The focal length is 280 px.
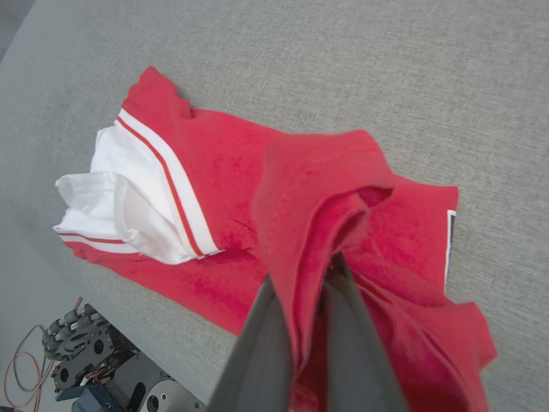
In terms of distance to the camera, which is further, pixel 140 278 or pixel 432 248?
pixel 140 278

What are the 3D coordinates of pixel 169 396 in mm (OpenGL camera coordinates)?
(-163, -296, -442)

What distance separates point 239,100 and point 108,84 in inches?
6.78

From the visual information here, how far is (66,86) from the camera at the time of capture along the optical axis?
1.127 ft

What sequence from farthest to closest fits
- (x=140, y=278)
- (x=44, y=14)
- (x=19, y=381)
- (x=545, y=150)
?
1. (x=19, y=381)
2. (x=44, y=14)
3. (x=140, y=278)
4. (x=545, y=150)

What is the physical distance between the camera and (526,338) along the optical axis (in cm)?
13.0

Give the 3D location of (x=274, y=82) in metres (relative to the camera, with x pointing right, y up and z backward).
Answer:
(0.000, 0.095, -0.216)

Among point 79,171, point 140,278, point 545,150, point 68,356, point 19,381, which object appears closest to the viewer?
point 545,150

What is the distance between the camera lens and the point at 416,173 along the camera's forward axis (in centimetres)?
16.2

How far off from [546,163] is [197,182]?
0.702 ft

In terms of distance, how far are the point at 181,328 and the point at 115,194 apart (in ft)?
0.379

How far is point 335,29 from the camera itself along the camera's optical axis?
0.668 ft

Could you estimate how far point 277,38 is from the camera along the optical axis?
0.223 metres

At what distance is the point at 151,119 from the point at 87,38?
0.210 metres

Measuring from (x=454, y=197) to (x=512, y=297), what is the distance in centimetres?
5.9

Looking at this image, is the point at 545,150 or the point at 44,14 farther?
the point at 44,14

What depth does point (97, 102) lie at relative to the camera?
30.8cm

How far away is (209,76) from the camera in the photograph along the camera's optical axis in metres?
0.245

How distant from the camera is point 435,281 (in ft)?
0.476

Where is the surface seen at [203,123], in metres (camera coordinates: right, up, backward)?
(-0.054, 0.063, -0.219)

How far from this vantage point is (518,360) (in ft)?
0.426
